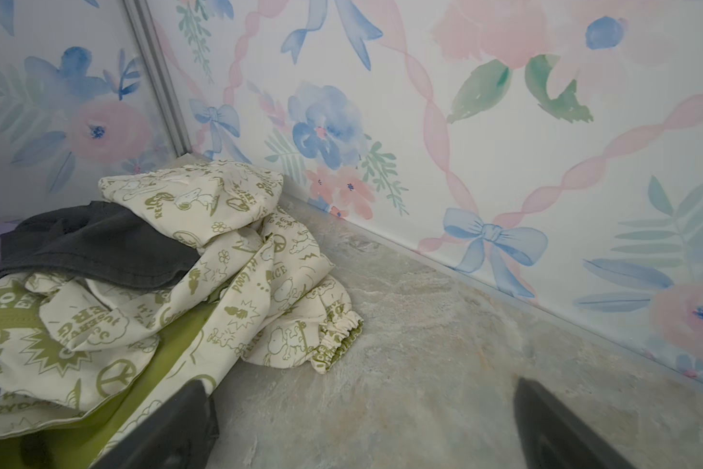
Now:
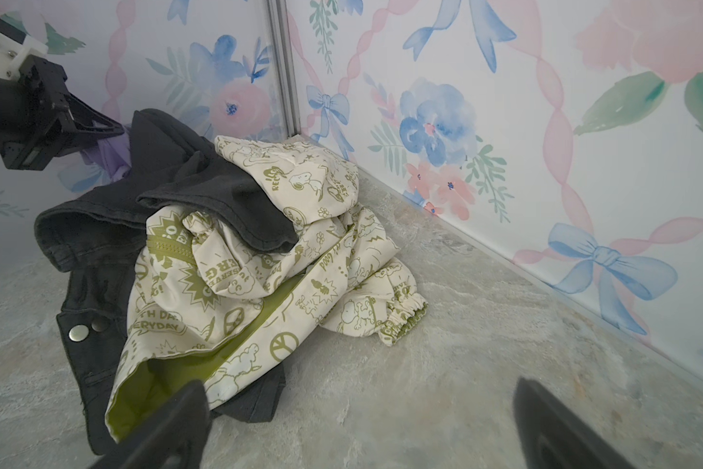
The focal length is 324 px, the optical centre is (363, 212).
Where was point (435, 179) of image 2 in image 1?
[335, 182]
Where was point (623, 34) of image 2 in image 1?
[470, 27]
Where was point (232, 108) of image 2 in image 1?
[97, 131]
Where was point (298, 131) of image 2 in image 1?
[188, 150]
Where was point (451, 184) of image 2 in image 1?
[350, 186]
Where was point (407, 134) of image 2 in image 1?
[301, 140]
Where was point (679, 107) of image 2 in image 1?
[523, 89]
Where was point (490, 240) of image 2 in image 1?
[395, 235]
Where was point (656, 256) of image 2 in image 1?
[529, 225]
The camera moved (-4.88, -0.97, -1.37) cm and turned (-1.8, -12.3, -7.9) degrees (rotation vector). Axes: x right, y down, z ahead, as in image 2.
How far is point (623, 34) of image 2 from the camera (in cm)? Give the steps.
Match in image 1: (470, 27)
Lens distortion: small, but non-square pixels can throw off triangulation
Depth by eye ~ 32.9 cm
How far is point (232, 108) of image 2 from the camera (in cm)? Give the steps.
Match in image 1: (97, 131)
Lens distortion: small
With the camera's turn undone = (97, 131) rotated by (1.8, 12.3, 7.9) degrees = (207, 104)
Shift in x = 207 - 232 = -25 px
Pixels from centre = 207 - 363 = -156 px
Depth = (focal length * move right - pixels from centre * move ahead) / shift = (324 * (-4.88) - (-156) * (-1.37)) / (-25) = (-1581.12 - 213.72) / (-25) = -1794.84 / (-25) = 71.8 cm
